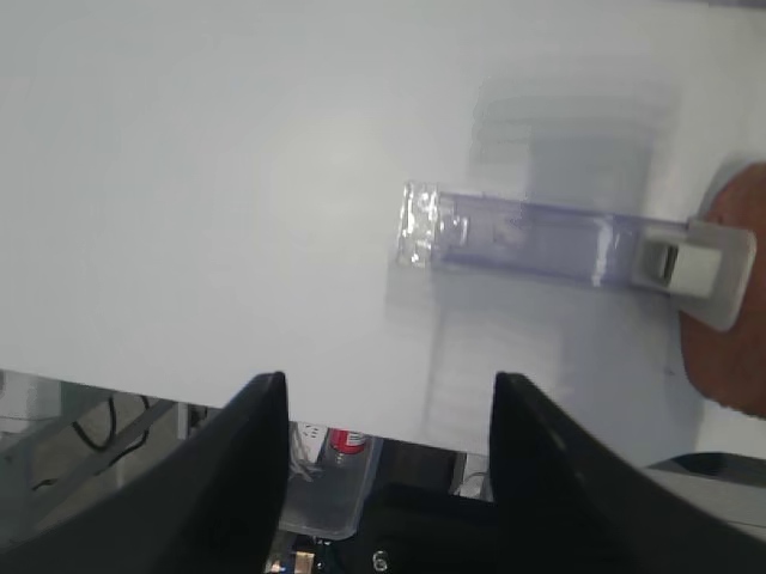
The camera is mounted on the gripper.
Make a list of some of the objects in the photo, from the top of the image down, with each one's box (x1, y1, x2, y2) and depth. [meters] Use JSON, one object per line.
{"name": "brown round object", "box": [680, 164, 766, 416], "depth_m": 0.210}
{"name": "red can", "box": [329, 429, 367, 454], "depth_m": 0.310}

